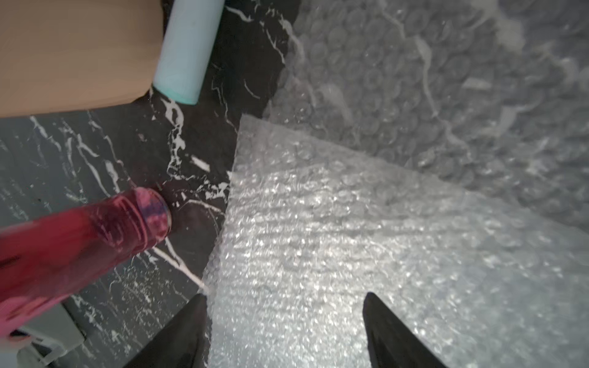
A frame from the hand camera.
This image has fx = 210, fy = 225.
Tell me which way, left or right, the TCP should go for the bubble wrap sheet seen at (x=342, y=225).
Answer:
right
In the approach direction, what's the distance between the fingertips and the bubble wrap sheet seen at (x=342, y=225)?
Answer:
roughly 5.0 centimetres
